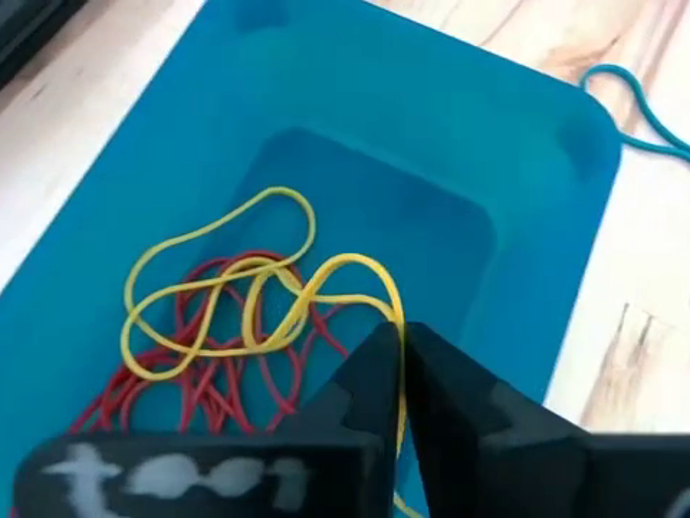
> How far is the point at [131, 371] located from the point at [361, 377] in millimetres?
115 millimeters
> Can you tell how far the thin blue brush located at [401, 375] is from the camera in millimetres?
I can't spot any thin blue brush.
